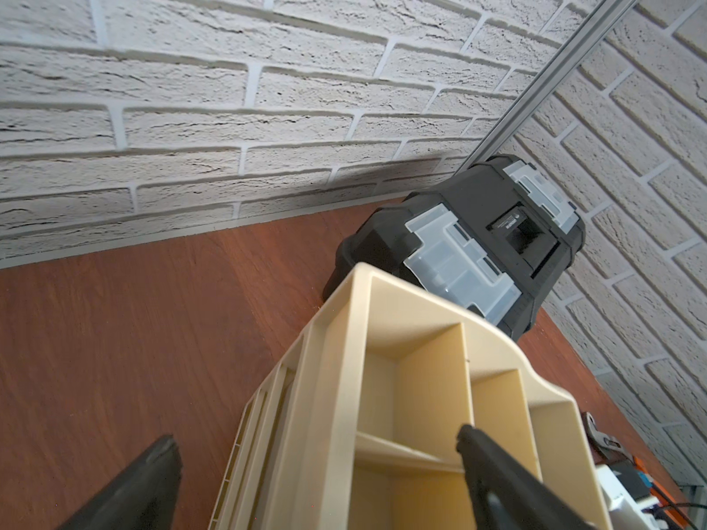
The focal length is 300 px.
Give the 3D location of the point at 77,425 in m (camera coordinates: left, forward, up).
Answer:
(0.260, 0.249, -0.141)

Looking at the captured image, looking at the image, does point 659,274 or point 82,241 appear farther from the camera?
point 659,274

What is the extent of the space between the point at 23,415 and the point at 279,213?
1.223 feet

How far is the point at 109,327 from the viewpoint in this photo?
11.74 inches

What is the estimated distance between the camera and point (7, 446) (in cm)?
22.1

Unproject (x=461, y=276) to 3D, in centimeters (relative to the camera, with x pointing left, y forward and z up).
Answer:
(-10.5, 30.9, -1.1)

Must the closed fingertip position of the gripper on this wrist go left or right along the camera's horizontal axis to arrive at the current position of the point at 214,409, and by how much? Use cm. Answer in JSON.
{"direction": "left", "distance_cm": 14.2}

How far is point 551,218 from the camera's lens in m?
0.472

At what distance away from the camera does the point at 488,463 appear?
8.2cm

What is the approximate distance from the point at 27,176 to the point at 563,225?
26.07 inches

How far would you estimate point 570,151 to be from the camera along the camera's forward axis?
64.3 centimetres

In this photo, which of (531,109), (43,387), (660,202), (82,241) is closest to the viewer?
(43,387)

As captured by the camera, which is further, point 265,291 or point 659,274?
point 659,274

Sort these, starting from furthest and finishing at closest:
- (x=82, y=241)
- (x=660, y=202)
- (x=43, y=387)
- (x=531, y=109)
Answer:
(x=531, y=109) > (x=660, y=202) > (x=82, y=241) > (x=43, y=387)

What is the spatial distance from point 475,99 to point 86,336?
0.688m

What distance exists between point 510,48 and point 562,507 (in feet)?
2.072

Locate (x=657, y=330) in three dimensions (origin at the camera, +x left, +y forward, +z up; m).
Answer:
(-0.553, 0.607, -0.113)

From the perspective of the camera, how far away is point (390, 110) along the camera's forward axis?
0.479m

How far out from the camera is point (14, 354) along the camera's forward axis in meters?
0.251

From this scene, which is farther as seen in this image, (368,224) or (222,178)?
(222,178)

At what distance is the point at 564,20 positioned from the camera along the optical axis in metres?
0.550

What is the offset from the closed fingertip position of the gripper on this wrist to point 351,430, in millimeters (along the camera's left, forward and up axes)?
(-9, 10, -1)

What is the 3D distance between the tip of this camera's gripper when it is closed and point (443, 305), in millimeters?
98

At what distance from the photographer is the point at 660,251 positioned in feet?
1.910

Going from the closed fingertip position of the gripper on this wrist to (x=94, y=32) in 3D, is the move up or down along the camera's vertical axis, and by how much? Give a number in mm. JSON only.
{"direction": "up", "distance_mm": 221}

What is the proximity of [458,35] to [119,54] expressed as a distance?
16.39 inches

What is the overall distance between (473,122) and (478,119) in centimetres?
1.1
